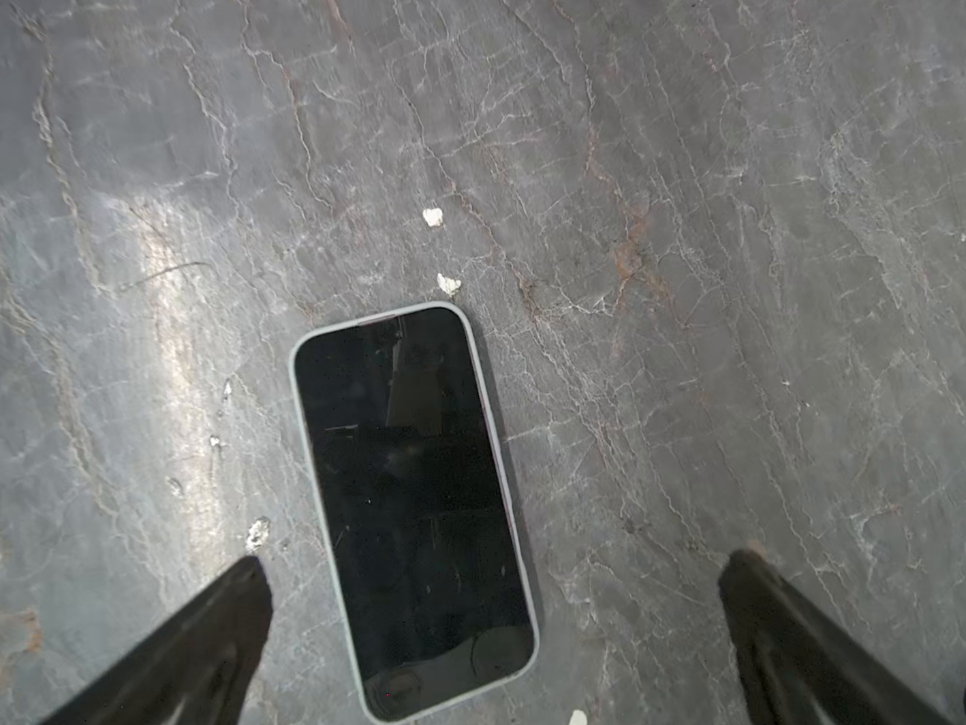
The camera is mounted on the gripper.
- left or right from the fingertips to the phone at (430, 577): left
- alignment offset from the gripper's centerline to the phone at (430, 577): 2.4 centimeters to the left and 8.5 centimeters down
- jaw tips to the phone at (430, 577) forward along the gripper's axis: 6.3 centimeters
